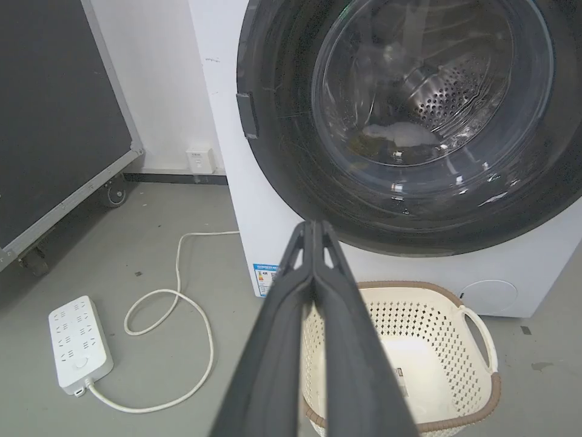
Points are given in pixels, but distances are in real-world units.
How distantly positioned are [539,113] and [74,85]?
44.72 inches

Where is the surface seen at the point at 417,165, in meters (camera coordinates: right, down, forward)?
(0.207, -0.087, 0.472)

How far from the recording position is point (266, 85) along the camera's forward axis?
1.288ft

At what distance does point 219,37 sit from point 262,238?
347mm

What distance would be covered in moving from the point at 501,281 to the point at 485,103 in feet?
1.137

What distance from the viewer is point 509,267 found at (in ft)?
1.688

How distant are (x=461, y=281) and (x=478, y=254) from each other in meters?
0.074

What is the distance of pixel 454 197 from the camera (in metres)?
0.430

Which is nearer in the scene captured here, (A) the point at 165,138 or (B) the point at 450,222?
(B) the point at 450,222

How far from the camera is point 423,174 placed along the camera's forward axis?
18.74 inches

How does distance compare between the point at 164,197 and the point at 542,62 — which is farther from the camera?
the point at 164,197

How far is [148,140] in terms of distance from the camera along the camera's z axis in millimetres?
1191

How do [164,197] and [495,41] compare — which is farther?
[164,197]

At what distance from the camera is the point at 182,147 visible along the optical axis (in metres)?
1.178

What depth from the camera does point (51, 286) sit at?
2.896ft

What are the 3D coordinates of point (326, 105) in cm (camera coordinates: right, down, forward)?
(5.2, -16.7, 43.4)

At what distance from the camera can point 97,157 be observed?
3.315 ft

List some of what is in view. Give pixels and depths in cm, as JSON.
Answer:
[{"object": "black wheeled case", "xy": [23, 90], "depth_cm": 74.8}]
